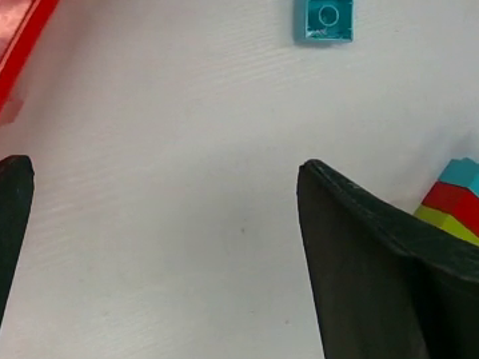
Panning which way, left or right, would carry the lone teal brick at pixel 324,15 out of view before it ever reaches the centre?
left
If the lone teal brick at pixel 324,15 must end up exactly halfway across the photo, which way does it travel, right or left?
left
